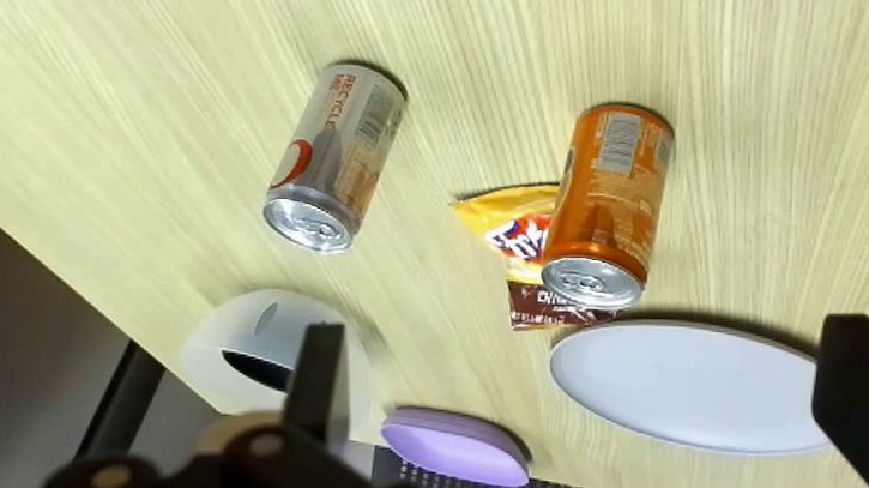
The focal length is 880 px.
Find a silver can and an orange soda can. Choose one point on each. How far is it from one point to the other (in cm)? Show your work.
Silver can: pixel (338, 149), depth ≈ 47.2 cm
Orange soda can: pixel (598, 245), depth ≈ 43.5 cm
Offset across the image ≈ 14.2 cm
Depth offset = 47.2 − 43.5 = 3.7 cm
Straight-line distance = √(offset across the image² + depth offset²) = √(14.2² + 3.7²) = 14.7 cm
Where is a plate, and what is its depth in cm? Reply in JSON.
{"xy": [694, 383], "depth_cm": 74.1}
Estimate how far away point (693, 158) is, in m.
0.492
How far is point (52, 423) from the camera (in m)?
2.004
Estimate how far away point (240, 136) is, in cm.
60.9
